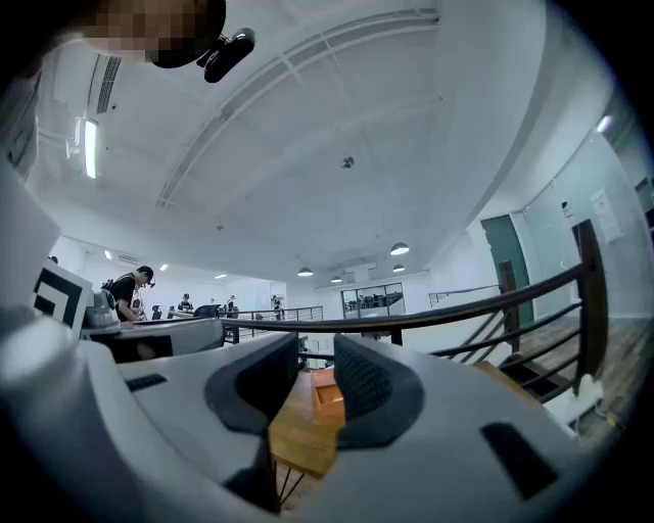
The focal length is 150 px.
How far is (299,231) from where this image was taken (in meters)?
3.941

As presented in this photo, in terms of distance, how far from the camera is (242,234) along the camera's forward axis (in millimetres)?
3531

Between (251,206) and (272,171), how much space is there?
0.985 metres

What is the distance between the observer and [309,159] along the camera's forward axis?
2.178 m

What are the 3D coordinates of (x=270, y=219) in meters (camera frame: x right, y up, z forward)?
(-1.235, 0.980, 3.377)

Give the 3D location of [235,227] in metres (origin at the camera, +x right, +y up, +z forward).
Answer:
(-2.092, 0.814, 3.319)

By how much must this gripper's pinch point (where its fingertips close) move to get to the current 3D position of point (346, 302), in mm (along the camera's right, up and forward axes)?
(1013, -1760, 6477)

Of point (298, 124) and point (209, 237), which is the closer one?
point (298, 124)

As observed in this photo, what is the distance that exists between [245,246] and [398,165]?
3.817 metres

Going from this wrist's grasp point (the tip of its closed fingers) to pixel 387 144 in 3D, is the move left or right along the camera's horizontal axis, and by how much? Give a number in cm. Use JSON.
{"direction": "right", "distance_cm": 98.9}

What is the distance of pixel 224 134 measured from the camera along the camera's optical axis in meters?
1.507

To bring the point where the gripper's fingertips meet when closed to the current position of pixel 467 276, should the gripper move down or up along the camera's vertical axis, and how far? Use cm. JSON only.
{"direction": "down", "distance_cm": 27.4}

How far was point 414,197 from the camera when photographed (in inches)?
117.79

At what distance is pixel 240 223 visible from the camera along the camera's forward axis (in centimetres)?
330.2

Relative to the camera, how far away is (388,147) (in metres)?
1.984

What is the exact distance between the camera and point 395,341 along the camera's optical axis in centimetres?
64.6

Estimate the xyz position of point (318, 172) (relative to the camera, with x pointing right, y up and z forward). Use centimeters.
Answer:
(-9.6, 153.3, 241.9)

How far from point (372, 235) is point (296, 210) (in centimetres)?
230.6

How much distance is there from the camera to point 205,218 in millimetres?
2755

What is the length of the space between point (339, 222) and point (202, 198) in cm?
305.5

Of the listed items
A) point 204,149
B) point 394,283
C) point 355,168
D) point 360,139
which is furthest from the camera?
point 394,283

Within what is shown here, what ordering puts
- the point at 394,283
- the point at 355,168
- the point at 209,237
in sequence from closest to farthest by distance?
1. the point at 355,168
2. the point at 209,237
3. the point at 394,283

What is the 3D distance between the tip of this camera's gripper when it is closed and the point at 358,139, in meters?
2.610

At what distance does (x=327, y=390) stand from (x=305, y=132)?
2.618m

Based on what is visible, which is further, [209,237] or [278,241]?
[278,241]

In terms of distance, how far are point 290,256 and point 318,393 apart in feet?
15.366

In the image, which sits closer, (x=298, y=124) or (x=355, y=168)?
(x=298, y=124)
